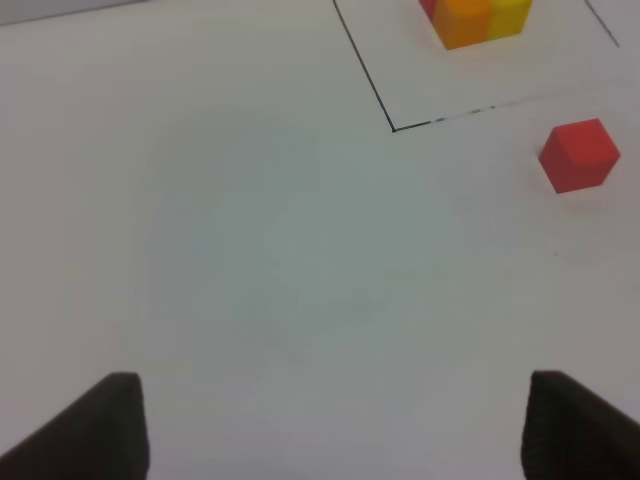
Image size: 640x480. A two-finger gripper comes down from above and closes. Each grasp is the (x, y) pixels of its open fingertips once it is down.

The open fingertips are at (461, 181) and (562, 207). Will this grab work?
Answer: No

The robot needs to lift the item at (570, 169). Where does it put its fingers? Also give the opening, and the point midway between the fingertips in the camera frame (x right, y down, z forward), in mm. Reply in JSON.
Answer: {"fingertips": [[538, 137], [599, 198]], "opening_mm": 72, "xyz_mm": [196, -62, 495]}

